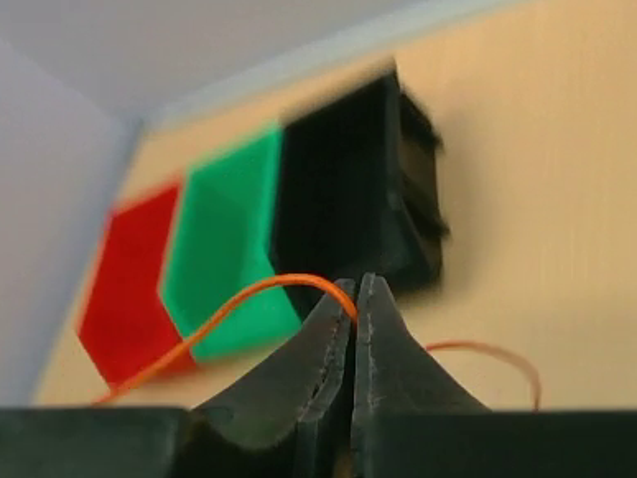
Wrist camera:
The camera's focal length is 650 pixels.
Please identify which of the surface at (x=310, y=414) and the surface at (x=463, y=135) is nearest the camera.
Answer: The surface at (x=310, y=414) is closer to the camera.
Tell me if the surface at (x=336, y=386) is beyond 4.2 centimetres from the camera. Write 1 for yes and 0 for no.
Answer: 1
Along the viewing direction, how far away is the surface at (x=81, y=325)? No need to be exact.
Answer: Estimated at 61 centimetres.
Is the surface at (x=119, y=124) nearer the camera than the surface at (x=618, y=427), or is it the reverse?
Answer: The surface at (x=618, y=427), it seems.
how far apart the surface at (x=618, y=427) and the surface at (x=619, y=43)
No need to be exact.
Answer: roughly 52 centimetres
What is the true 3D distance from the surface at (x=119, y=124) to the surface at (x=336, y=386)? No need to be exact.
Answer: Best guess: 94 centimetres.
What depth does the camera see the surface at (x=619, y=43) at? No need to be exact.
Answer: Looks like 47 centimetres.
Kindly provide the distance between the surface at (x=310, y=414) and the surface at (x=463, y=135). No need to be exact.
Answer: Roughly 49 centimetres in a straight line.
